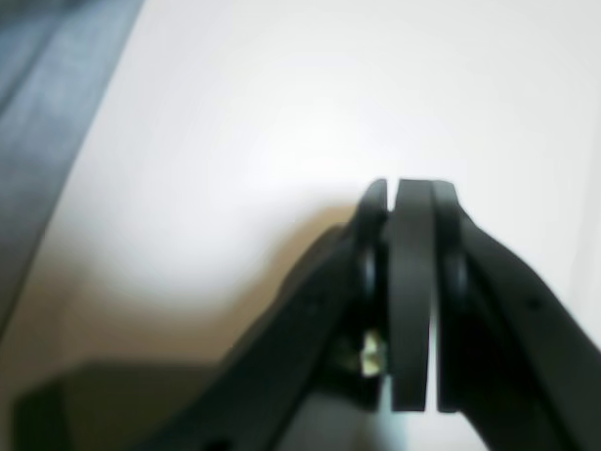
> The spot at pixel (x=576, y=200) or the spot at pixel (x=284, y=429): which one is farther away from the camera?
spot at pixel (x=576, y=200)
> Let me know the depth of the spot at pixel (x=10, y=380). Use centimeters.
12.4
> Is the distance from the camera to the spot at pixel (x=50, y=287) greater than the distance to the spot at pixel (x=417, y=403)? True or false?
True
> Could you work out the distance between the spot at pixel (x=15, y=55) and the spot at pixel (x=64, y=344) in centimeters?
5.9
